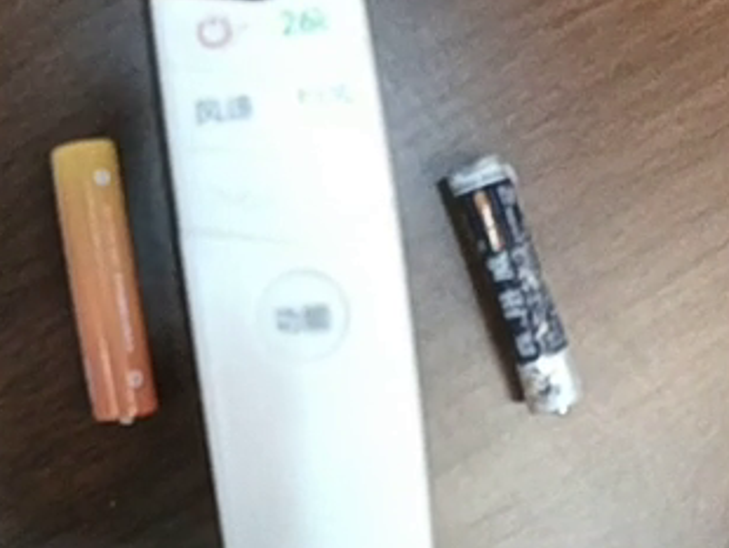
Prompt: is the spot at <666, 151> further away than 7 cm from cam
a: Yes
b: No
Response: a

Prompt: is the spot at <236, 271> further away than 6 cm from cam
a: No
b: Yes
Response: b

Prompt: is the spot at <266, 433> further away than 5 cm from cam
a: No
b: Yes
Response: b

Prompt: is the spot at <464, 459> further away than 6 cm from cam
a: No
b: Yes
Response: b

Prompt: is the spot at <130, 161> further away than 9 cm from cam
a: Yes
b: No
Response: a

Prompt: is the spot at <567, 257> further away than 30 cm from cam
a: Yes
b: No
Response: b

Prompt: At what distance from the camera does the spot at <666, 57> appear?
a: 6 cm
b: 14 cm
Response: b

